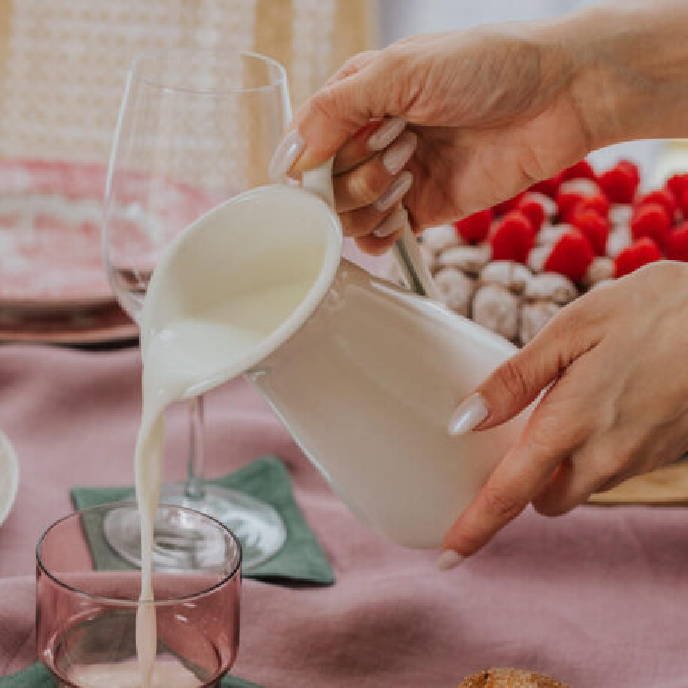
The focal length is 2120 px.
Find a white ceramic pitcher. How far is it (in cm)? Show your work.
Pixel: (337, 354)
Opposite edges: (201, 218), (474, 493)
Size in the image = √((474 - 201)² + (493 - 218)²) = 387 px
Physical size ≈ 14.1 cm
Depth = focal length × physical size / size in the image = 2120 × 14.1 / 387 = 77.2 cm
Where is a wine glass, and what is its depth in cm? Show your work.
Pixel: (171, 188)
Opposite edges: (185, 47), (189, 555)
Size in the image = √((189 - 185)² + (555 - 47)²) = 508 px
Physical size ≈ 21.7 cm
Depth = focal length × physical size / size in the image = 2120 × 21.7 / 508 = 90.6 cm
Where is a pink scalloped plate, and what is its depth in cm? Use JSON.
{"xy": [0, 232], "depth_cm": 121.7}
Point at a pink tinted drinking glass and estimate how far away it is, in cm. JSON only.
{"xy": [109, 634], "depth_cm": 78.6}
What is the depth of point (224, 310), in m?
0.788
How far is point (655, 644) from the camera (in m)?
0.864
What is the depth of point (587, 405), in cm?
78.4
